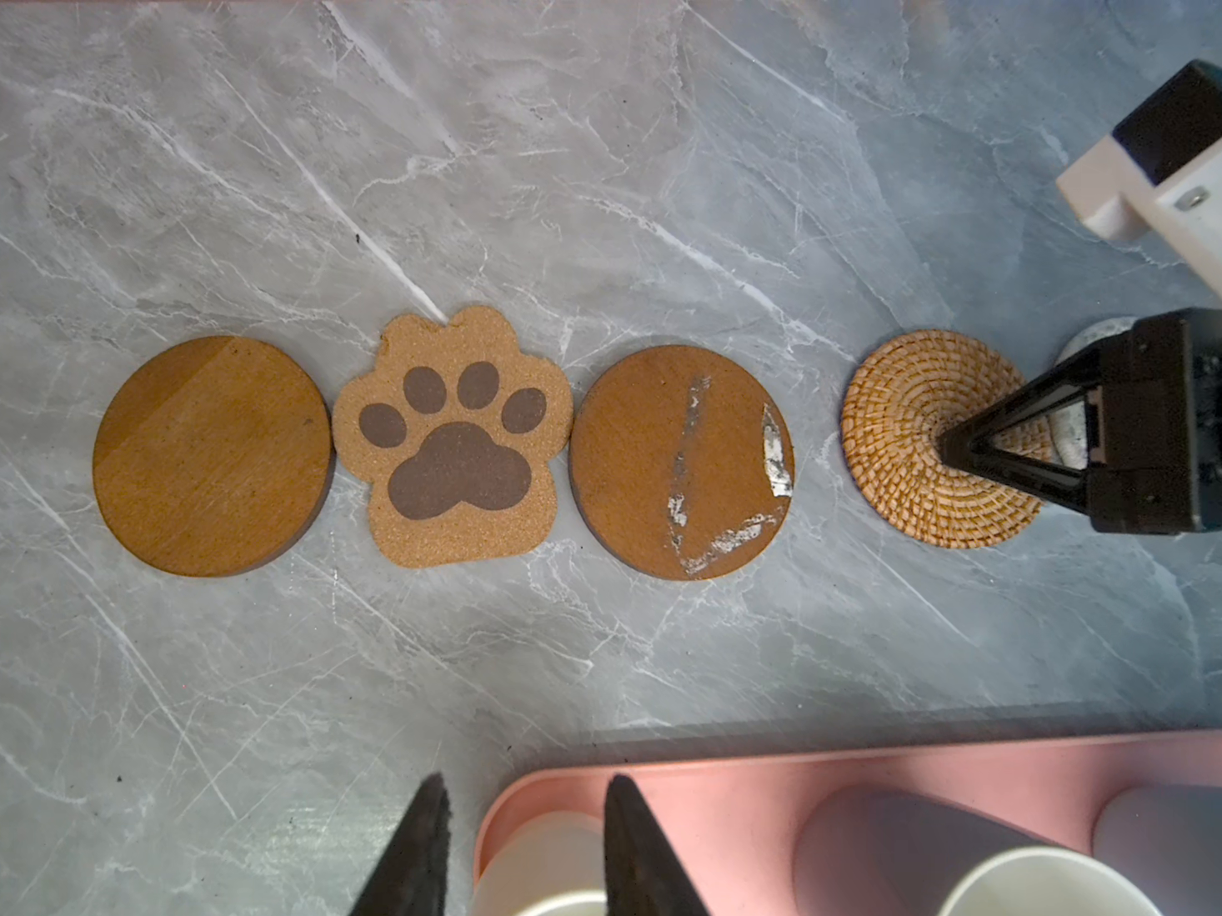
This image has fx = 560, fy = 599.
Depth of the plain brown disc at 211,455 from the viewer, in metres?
About 0.264 metres.
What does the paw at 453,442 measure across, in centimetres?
About 11.3 centimetres.
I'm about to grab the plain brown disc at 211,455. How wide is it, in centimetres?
About 11.1 centimetres.
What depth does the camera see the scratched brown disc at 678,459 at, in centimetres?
About 27.1 centimetres.
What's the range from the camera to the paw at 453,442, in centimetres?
About 27.3 centimetres.
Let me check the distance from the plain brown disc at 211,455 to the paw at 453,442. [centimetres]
About 11.3 centimetres.
